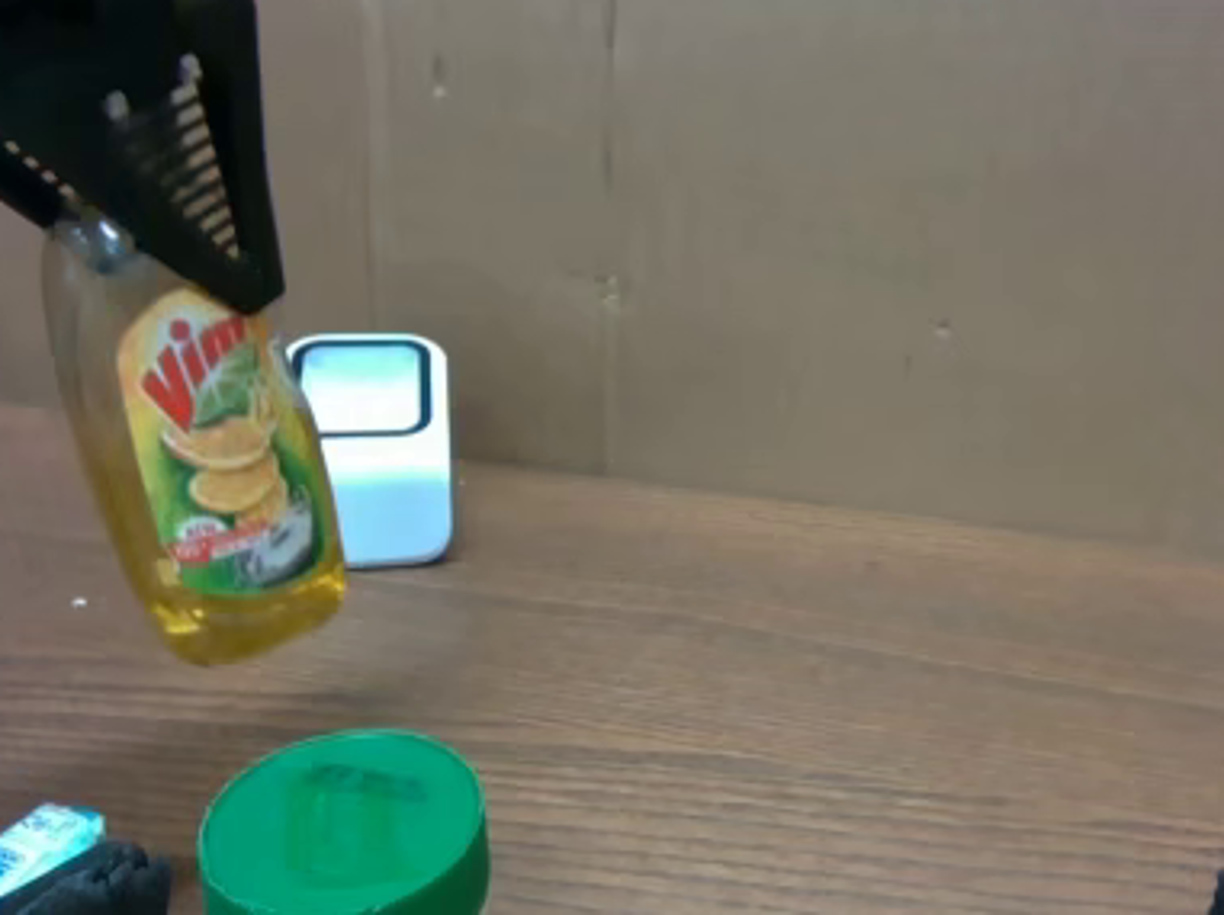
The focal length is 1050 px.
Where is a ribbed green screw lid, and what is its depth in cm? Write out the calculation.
Pixel: (348, 823)
Edge pixels: (204, 877), (486, 847)
Span in the image = √((486 - 204)² + (877 - 847)²) = 284 px
Real span ≈ 6.1 cm
Distance = focal length × real span / span in the image = 1050 × 6.1 / 284 = 22.6 cm
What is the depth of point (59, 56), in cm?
21.9
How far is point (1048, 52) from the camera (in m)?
0.522
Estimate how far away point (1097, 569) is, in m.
0.587
